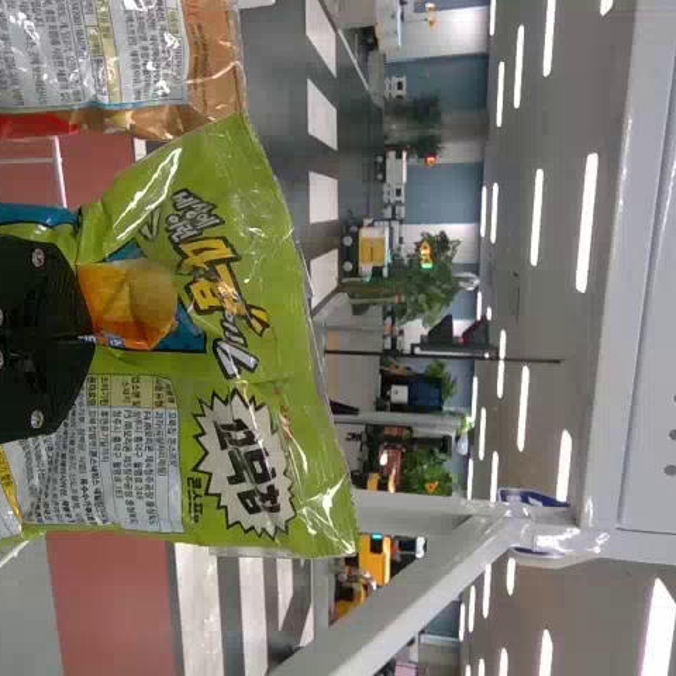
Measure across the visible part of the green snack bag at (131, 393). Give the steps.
Actual span ≈ 13.5 cm
Endpoints: (131, 530), (133, 167)
Apparent span = √((133 − 131)² + (530 − 167)²) = 363 px
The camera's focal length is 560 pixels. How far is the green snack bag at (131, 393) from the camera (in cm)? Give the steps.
Depth = focal length × actual span ÷ apparent span = 560 × 13.5 ÷ 363 = 20.8 cm
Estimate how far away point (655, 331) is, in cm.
20.6
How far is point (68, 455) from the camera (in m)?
0.20
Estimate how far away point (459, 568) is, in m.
0.21
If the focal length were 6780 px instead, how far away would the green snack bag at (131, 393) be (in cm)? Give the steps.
Depth = focal length × actual span ÷ apparent span = 6780 × 13.5 ÷ 363 = 252.1 cm
